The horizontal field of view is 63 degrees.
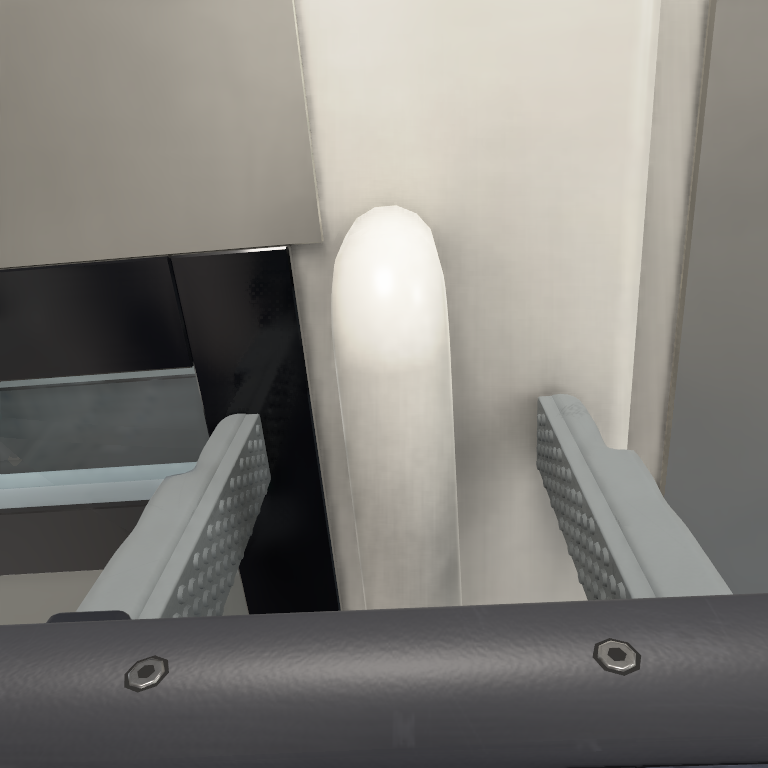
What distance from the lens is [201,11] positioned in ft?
0.419

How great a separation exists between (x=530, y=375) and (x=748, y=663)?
0.100 m

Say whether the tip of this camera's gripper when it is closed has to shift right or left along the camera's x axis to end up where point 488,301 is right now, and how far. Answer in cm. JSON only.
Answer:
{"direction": "right", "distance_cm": 2.1}

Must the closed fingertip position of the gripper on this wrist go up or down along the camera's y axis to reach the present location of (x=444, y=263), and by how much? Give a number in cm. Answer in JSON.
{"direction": "up", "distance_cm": 4.3}

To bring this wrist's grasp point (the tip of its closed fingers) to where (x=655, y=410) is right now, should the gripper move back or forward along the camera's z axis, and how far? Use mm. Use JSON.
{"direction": "forward", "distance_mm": 49}

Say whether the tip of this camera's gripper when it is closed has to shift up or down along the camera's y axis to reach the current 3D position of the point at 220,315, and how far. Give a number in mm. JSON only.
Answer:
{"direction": "up", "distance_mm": 31}

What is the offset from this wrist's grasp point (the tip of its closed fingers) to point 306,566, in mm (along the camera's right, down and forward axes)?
(-26, 38, 18)

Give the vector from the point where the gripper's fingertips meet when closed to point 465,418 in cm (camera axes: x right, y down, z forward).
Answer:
(1.7, -0.5, 0.1)

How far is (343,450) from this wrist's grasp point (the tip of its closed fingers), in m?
0.016

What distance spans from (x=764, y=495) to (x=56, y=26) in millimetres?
247

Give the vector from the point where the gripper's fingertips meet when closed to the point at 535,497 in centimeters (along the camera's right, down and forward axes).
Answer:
(3.8, 1.7, 1.0)

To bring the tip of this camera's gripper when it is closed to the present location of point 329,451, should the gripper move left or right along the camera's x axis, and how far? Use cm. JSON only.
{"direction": "left", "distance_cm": 1.9}

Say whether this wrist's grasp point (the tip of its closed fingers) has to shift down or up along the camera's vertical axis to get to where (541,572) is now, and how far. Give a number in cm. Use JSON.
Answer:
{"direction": "down", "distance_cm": 4.1}

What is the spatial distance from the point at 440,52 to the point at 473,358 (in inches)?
2.71

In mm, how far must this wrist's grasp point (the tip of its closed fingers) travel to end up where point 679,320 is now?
100

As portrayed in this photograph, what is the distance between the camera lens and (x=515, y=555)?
7.14 inches

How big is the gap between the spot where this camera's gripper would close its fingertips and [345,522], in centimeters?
3.3

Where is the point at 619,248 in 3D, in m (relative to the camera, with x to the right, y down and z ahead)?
(0.055, -0.031, 0.146)

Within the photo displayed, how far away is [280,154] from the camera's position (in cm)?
13.8

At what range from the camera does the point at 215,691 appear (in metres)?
0.066
